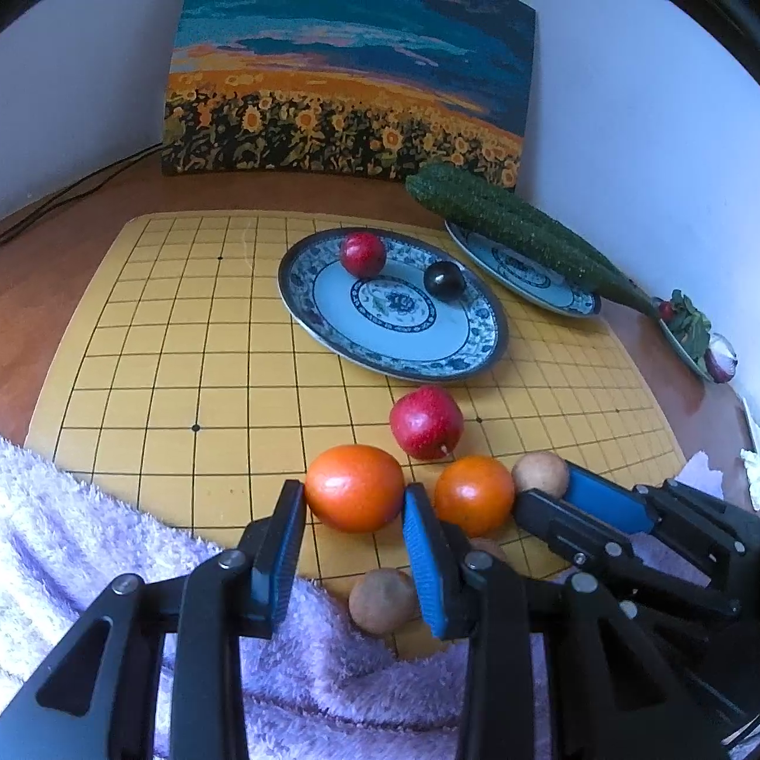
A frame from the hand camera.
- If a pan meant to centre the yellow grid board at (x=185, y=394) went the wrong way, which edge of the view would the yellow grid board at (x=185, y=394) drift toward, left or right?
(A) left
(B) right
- (A) left
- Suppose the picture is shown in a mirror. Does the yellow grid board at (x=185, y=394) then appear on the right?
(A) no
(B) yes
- (B) yes
